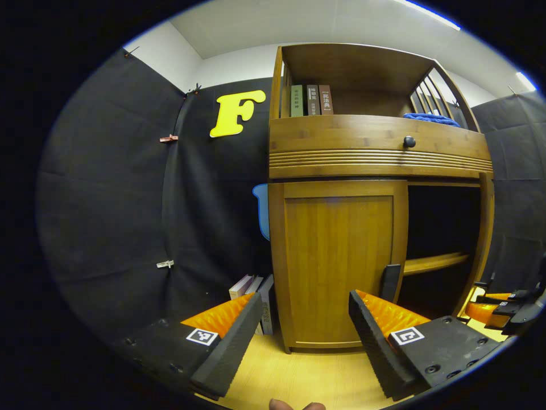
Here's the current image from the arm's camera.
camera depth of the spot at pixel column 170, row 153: 87 centimetres
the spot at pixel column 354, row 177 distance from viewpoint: 32 centimetres
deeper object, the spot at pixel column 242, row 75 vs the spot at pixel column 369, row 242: the spot at pixel column 242, row 75
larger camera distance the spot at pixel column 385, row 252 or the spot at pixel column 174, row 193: the spot at pixel column 174, row 193
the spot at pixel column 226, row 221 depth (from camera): 86 centimetres
